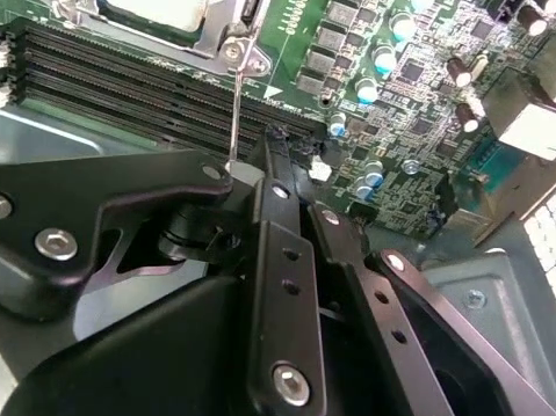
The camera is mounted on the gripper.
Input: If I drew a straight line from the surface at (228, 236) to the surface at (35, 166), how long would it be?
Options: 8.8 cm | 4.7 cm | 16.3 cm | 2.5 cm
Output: 4.7 cm
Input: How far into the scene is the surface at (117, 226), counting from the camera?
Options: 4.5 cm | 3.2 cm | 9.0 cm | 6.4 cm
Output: 9.0 cm
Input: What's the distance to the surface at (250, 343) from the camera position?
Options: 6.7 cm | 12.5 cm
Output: 6.7 cm
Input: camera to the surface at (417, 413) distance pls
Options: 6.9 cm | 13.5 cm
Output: 6.9 cm
